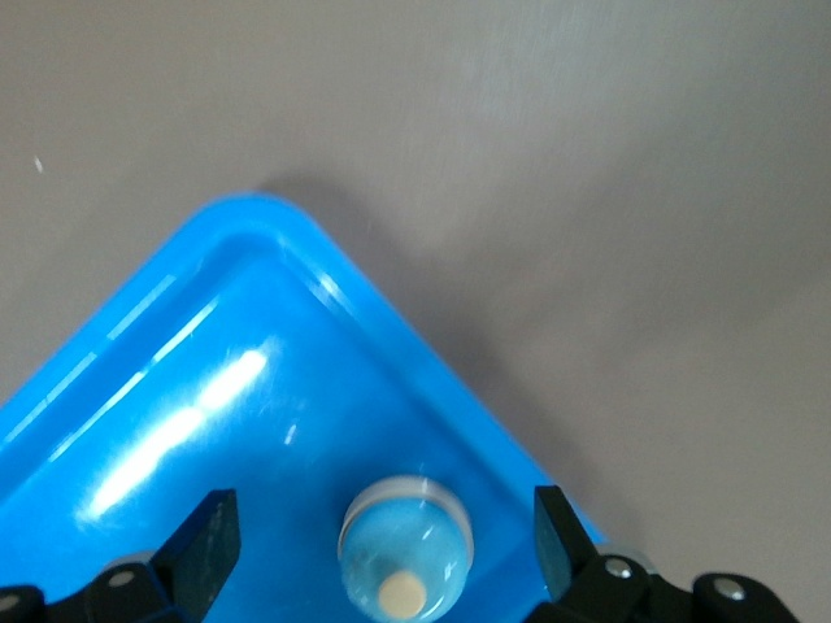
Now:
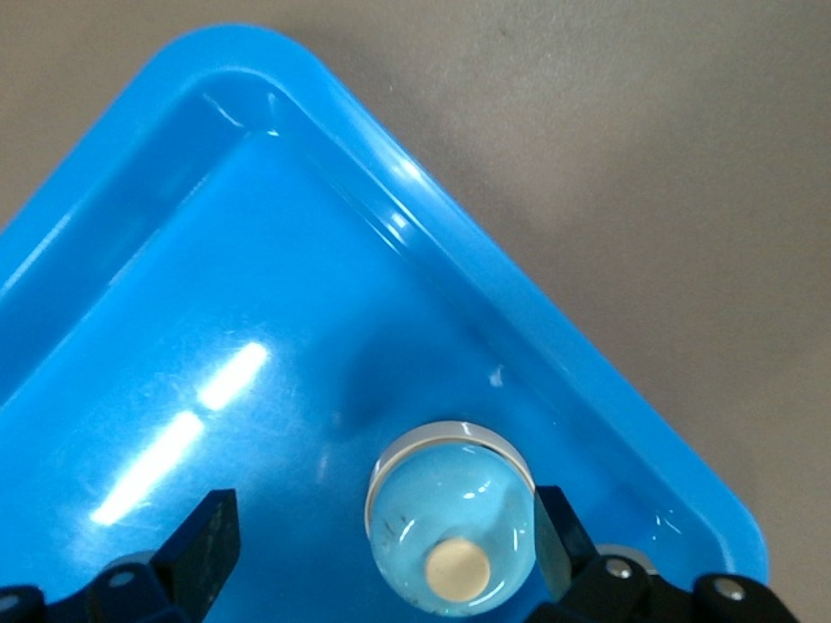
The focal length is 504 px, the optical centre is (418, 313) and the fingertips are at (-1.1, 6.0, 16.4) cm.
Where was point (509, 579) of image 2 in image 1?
[441, 604]
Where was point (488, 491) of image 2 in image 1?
[430, 538]
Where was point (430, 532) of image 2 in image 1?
[384, 567]
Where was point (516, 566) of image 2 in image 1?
[447, 594]
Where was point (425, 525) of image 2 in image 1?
[381, 560]
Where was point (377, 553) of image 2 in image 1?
[345, 577]
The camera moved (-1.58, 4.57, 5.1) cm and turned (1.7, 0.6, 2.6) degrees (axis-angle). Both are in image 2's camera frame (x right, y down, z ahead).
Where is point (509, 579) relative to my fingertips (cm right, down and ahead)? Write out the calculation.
In image 1: (441, 604)
Lens distortion: small
Without the rotation = (441, 604) rotated by (-1.7, -0.6, -2.6) degrees = (450, 623)
Disparity in x = 450 - 509 = -59 px
Pixels from centre = 450 - 418 = 32 px
Depth = (focal length * move right - pixels from centre * move ahead) / disparity = (504 * (-1.58) - 32 * 5.1) / (-59) = (-796.32 - 163.2) / (-59) = -959.52 / (-59) = 16.3 cm
Right of the camera = (x - centre x) * depth / focal length = (509 - 418) * 16.3 / 504 = 2.9 cm
Down from the camera = (y - centre y) * depth / focal length = (579 - 313) * 16.3 / 504 = 8.6 cm
Offset = (right, down, depth) - fingertips = (2.9, 8.6, 16.3) - (-1.1, 6.0, 16.4) = (4.0, 2.6, -0.1) cm
Would the fingertips close on that exact spot? no
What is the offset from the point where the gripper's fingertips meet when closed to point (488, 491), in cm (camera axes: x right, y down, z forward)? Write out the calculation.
In image 1: (430, 538)
Lens distortion: small
Without the rotation = (430, 538) rotated by (-1.7, -0.6, -2.6) degrees = (436, 555)
Disparity in y = 555 - 491 = 64 px
Pixels from centre = 555 - 313 = 242 px
Depth = (focal length * move down - pixels from centre * move ahead) / disparity = (504 * 4.57 - 242 * 5.1) / 64 = (2303.28 - 1234.2) / 64 = 1069.08 / 64 = 16.7 cm
Right of the camera = (x - centre x) * depth / focal length = (488 - 418) * 16.7 / 504 = 2.3 cm
Down from the camera = (y - centre y) * depth / focal length = (491 - 313) * 16.7 / 504 = 5.9 cm
Offset = (right, down, depth) - fingertips = (2.3, 5.9, 16.7) - (-1.1, 6.0, 16.4) = (3.4, -0.1, 0.3) cm
Would the fingertips close on that exact spot? maybe
